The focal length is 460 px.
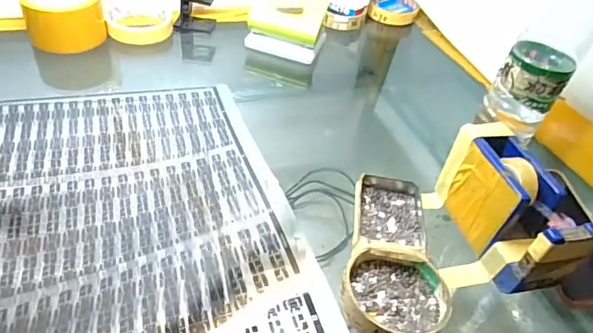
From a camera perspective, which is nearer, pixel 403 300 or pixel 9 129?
pixel 403 300

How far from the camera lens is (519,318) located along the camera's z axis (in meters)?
0.567

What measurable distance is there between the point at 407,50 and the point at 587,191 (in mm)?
515

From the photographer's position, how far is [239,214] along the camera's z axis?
14.21 inches

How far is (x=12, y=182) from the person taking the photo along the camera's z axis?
1.336ft

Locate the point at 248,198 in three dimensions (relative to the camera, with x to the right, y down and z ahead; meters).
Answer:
(-0.040, 0.026, 0.376)

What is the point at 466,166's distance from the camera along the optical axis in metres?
0.424

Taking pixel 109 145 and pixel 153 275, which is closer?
pixel 153 275

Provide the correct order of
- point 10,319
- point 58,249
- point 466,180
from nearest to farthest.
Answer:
point 10,319
point 58,249
point 466,180

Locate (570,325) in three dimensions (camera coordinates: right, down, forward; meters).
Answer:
(0.339, 0.198, 0.576)

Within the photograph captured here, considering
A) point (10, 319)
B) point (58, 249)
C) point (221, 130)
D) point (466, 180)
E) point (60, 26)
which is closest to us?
point (10, 319)

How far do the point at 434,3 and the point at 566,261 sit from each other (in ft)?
1.835

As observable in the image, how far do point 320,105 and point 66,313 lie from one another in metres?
0.650

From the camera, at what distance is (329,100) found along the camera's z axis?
889 mm

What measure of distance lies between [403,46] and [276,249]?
0.759 m

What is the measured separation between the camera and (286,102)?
853 millimetres

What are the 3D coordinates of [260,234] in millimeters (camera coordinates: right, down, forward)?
(-27, 50, 334)

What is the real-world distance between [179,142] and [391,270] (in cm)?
24.7

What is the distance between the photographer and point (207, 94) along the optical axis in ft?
1.810

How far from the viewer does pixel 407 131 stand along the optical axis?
884mm

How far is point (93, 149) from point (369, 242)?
28.5 cm

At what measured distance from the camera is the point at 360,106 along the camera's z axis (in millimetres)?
984

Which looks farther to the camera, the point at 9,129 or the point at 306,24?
the point at 306,24
